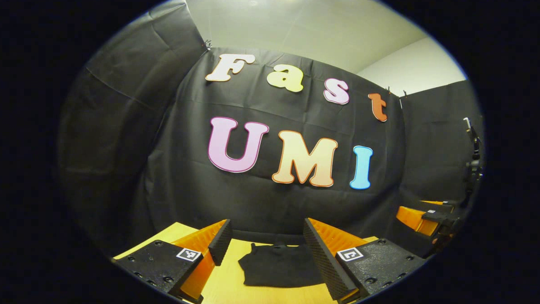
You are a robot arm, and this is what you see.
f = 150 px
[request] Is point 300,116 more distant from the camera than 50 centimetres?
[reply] yes
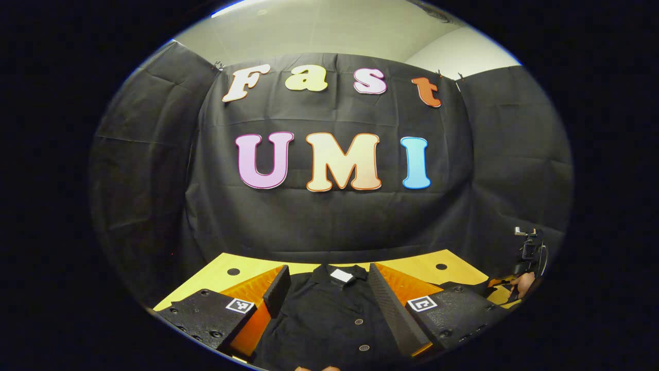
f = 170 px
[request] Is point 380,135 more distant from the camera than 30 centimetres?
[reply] yes
